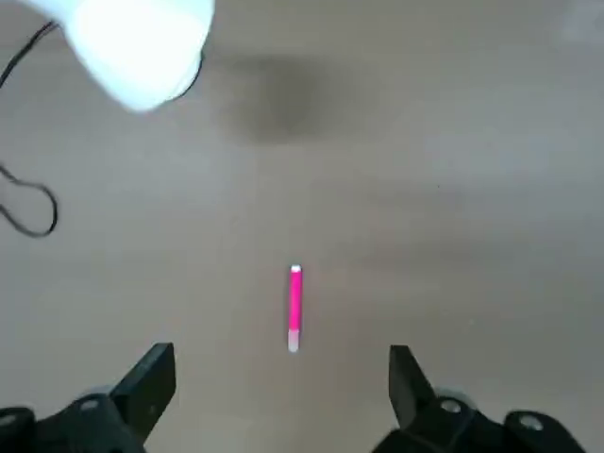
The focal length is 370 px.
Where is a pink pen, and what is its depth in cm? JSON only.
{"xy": [295, 306], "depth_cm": 54.9}
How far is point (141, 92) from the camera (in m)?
0.250
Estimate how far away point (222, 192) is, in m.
0.532
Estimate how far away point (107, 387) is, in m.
0.566
